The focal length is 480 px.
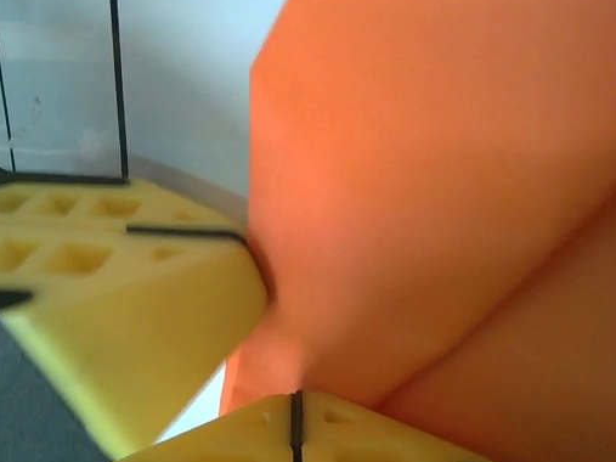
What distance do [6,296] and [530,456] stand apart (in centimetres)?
7.8

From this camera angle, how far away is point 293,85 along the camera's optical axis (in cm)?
7.9

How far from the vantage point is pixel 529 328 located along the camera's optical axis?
0.213 ft

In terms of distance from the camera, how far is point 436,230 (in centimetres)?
6.9

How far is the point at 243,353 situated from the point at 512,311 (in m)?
0.059

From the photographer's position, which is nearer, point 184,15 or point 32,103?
point 184,15

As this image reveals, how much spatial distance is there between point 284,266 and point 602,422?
5.3cm

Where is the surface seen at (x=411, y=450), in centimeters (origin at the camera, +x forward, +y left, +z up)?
(6.7, -1.5, -3.1)

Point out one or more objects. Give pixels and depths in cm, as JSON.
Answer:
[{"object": "paper", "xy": [470, 176], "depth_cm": 6.5}]

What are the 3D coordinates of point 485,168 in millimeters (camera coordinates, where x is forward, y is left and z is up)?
(63, -23, 8)

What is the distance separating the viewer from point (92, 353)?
0.069 m

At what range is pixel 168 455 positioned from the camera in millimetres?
65

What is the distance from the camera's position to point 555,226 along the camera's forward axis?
0.060m

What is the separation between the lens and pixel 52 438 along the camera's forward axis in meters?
0.074

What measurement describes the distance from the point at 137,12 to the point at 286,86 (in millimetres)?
59

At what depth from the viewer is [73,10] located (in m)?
0.137

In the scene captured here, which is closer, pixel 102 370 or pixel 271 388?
pixel 102 370

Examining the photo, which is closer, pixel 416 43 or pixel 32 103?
pixel 416 43
